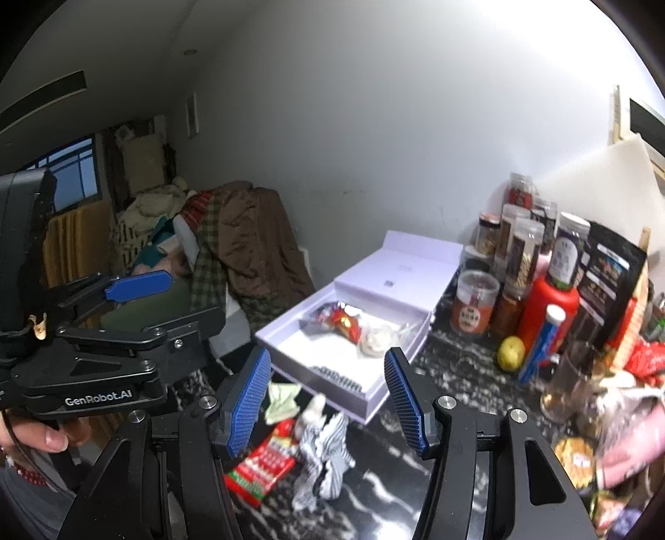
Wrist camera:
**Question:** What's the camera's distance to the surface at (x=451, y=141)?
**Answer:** 51.6 centimetres

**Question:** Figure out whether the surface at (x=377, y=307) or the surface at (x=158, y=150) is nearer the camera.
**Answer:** the surface at (x=377, y=307)

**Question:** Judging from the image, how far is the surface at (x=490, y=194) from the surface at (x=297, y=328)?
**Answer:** 54.5 centimetres

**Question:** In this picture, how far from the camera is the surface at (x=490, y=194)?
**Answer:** 50.1 centimetres

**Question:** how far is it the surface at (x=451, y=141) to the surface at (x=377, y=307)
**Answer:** 45.5 centimetres

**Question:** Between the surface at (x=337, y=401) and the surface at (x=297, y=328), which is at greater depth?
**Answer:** the surface at (x=297, y=328)

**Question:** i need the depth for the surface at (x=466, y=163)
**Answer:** 51.3 centimetres

